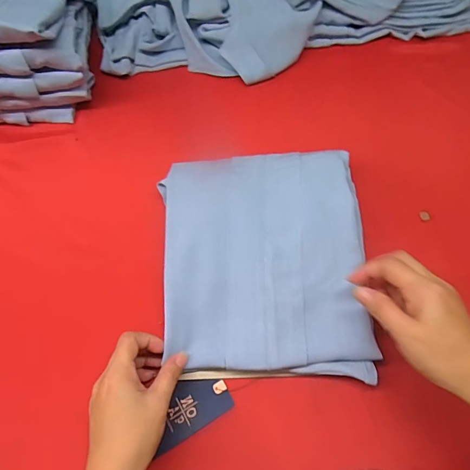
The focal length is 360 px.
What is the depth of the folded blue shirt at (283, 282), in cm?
38.3
